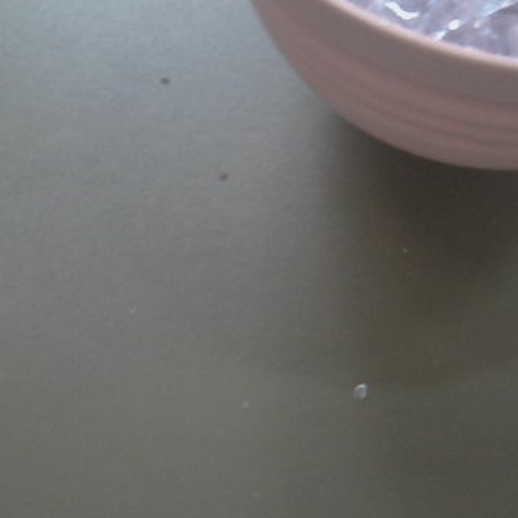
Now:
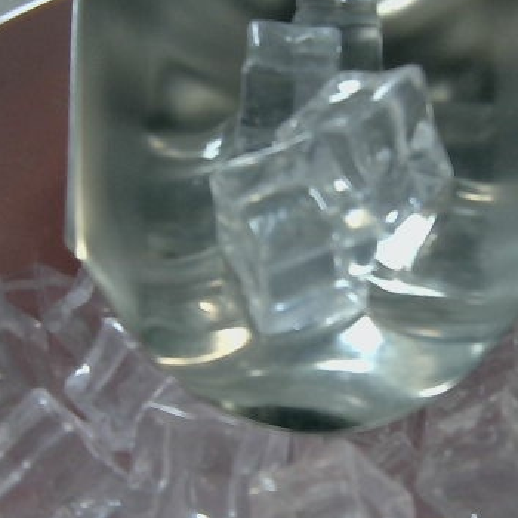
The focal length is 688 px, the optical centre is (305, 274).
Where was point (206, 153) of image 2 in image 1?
out of view
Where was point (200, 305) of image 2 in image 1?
out of view
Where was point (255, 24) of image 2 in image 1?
out of view
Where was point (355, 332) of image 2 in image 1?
out of view
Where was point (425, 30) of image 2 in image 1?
out of view
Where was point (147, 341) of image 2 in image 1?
out of view
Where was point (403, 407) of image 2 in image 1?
out of view
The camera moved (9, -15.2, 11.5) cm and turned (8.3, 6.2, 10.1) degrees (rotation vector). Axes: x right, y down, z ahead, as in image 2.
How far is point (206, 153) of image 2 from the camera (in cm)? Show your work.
Same point in image 1: out of view, so can't triangulate
Depth ~ 17.3 cm
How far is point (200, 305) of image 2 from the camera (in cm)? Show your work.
Same point in image 1: out of view, so can't triangulate
Depth ~ 15.3 cm
